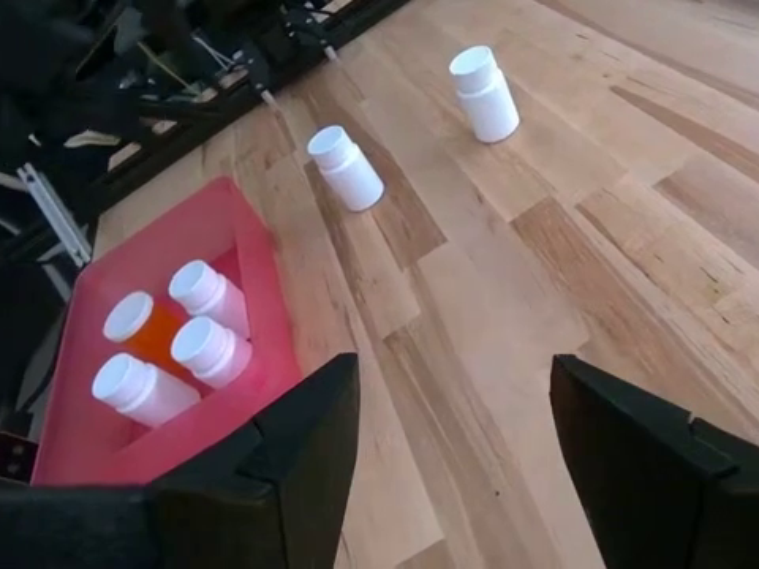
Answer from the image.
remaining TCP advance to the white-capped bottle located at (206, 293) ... 274mm
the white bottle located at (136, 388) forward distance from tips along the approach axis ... 221mm
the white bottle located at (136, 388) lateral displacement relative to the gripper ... 207mm left
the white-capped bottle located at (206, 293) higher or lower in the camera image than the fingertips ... Higher
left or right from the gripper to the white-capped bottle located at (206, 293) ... Left
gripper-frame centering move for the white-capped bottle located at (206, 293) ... 169mm left, 90mm down
